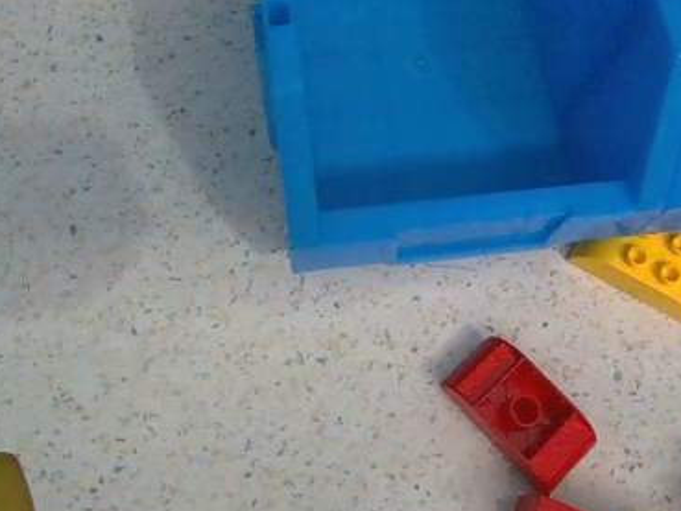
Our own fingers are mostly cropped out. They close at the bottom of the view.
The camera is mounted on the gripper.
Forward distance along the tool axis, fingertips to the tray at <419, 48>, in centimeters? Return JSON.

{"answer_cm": 31.0}

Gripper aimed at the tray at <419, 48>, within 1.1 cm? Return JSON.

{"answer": false}

